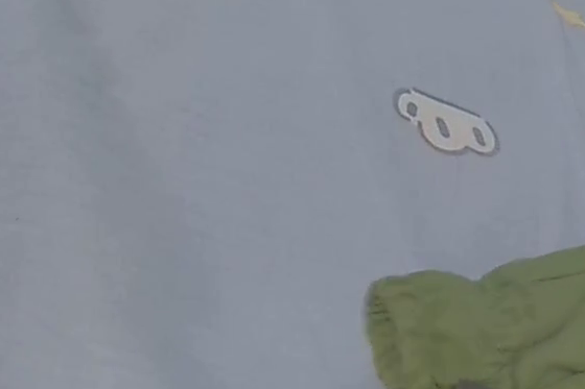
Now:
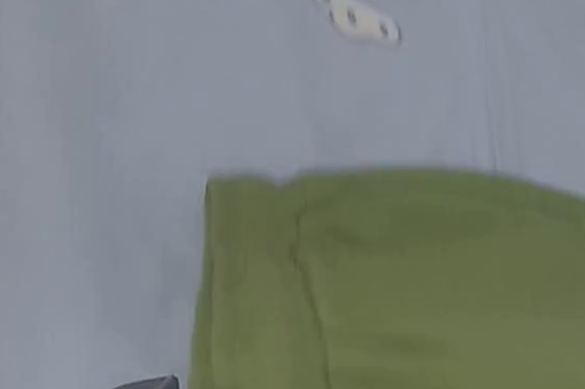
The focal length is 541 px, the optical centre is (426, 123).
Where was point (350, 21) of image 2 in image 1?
[442, 132]
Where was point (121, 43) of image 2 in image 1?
[192, 207]
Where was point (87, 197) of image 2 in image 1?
out of view
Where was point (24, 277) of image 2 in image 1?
out of view
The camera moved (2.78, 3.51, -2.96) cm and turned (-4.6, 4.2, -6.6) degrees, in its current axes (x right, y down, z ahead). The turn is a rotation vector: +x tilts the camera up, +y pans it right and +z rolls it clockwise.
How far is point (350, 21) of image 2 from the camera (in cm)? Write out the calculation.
Same point in image 1: (442, 132)
Lens distortion: small
Without the rotation = (442, 132) rotated by (4.6, -4.2, 6.6) degrees = (404, 88)
Disparity in y = 88 - 21 = 67 px
Pixels from centre = 88 - 123 = -35 px
Depth = (focal length * move down - pixels from centre * move ahead) / disparity = (541 * 3.51 - (-35) * (-2.96)) / 67 = (1898.91 - 103.6) / 67 = 1795.31 / 67 = 26.8 cm
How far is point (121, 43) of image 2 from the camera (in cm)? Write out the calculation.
Same point in image 1: (192, 207)
Lens distortion: too large to triangulate
Estimated depth ≈ 18.8 cm
